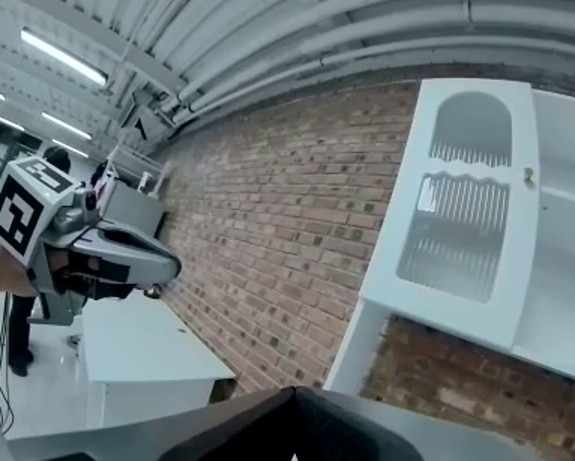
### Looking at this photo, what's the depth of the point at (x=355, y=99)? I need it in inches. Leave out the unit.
48.3

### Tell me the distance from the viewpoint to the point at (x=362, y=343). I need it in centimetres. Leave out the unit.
50.1

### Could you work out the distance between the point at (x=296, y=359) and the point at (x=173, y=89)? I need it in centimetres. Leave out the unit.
330.7

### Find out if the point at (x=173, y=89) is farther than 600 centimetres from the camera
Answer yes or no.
no

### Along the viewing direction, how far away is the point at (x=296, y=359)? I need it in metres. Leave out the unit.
0.812

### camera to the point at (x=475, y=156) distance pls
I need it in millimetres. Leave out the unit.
422

